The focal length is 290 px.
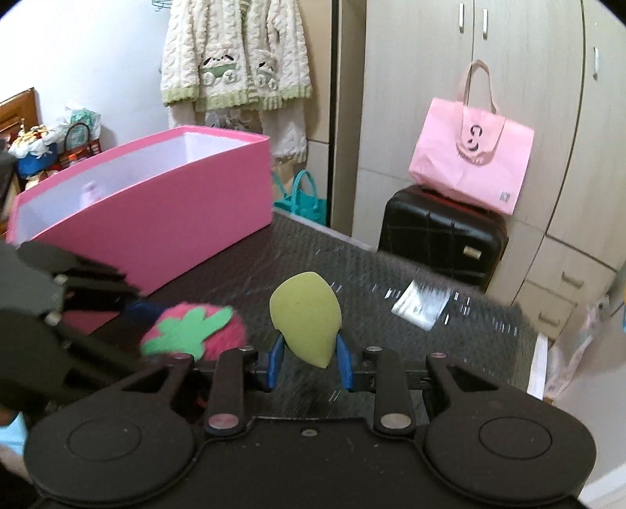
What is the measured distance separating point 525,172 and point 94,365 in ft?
2.788

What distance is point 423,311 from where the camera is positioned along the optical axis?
0.805ft

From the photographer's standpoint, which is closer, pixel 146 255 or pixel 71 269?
pixel 71 269

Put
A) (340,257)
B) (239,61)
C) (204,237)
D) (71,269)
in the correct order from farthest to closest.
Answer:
(239,61) → (340,257) → (204,237) → (71,269)

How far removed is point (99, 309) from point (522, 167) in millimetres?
848

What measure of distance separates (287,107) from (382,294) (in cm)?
104.9

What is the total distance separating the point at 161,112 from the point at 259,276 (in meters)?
1.441

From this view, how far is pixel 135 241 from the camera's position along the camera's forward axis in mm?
222

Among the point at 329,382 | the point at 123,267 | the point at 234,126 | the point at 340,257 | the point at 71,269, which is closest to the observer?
the point at 71,269

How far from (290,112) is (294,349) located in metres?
1.157

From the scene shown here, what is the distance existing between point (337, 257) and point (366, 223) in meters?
0.829

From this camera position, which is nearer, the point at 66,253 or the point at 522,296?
the point at 66,253

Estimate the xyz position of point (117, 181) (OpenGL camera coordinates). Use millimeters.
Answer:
(-278, 132, -344)

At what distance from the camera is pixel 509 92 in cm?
55.7

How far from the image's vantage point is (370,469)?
0.145 ft

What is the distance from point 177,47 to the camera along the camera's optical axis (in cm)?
63.6

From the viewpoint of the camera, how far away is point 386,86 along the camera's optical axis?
2.533ft

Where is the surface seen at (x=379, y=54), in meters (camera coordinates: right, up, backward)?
(0.226, 0.692, -0.719)

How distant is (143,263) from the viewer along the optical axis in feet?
0.782

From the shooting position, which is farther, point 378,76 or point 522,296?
point 522,296

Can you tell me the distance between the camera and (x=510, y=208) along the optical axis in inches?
23.78

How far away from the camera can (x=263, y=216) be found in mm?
347

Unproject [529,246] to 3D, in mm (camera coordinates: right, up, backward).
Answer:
(720, 84, -749)
